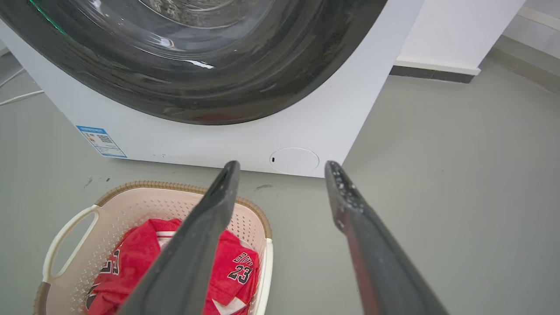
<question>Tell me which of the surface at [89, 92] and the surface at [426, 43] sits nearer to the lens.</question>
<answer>the surface at [89, 92]</answer>
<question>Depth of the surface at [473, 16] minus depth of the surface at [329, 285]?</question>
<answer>about 28.5 cm</answer>
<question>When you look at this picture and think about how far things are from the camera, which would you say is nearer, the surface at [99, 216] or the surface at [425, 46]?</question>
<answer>the surface at [99, 216]</answer>
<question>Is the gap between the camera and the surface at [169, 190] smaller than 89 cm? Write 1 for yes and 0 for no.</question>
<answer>1</answer>
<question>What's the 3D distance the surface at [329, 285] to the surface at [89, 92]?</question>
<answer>about 59.3 cm</answer>
